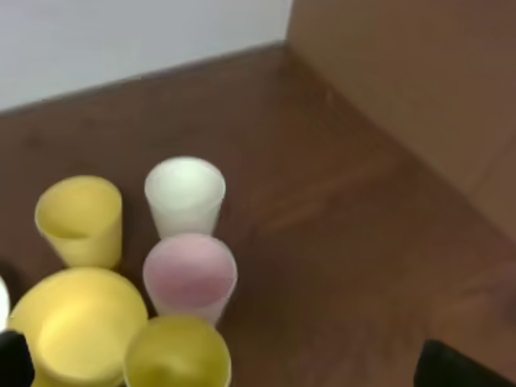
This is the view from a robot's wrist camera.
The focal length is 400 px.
Side of the yellow bowl near column 78, row 315 the gripper is on (as seen in the image): right
Horizontal move in the image needed to bring the yellow bowl near column 78, row 315 to the pink cup near column 189, row 266: right.
Moving the pink cup near column 189, row 266 over to the yellow plastic cup near column 78, row 206 requires a horizontal shift in the frame to the left.
The answer for where the yellow plastic cup near column 78, row 206 is vertically in the image relative to the yellow bowl near column 78, row 315 is up.
Sliding the yellow plastic cup near column 78, row 206 over to the pink cup near column 189, row 266 would move it in the image in this vertical direction: down.
